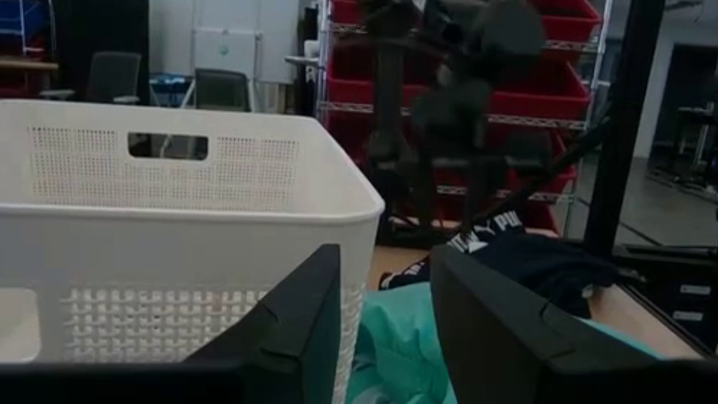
Report the depth difference of the point at (196, 127) with respect to the point at (290, 300). Answer in cm.
39.2 centimeters.
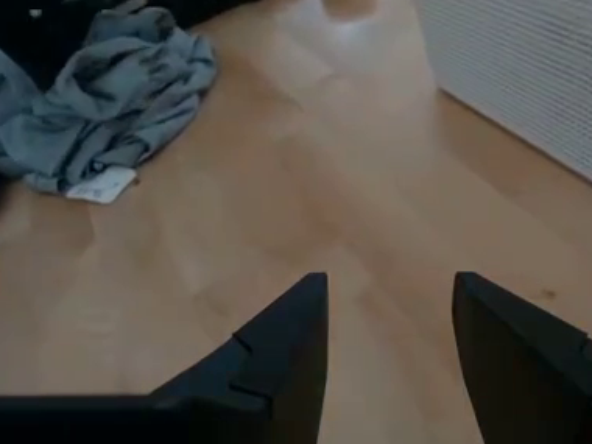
Report the depth difference of the point at (44, 183) with respect to the point at (92, 268). Answer in cm.
7.0 centimeters.
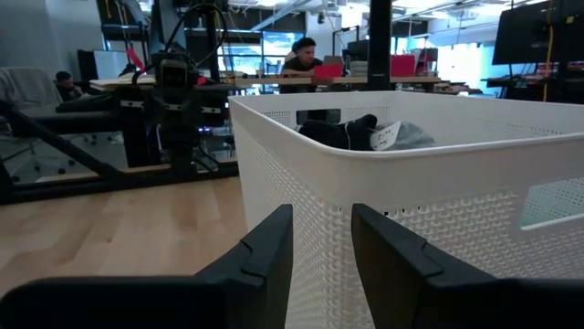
Report the depth difference of the point at (327, 44) with respect to the point at (425, 188). Answer in cm.
488.7 centimeters.
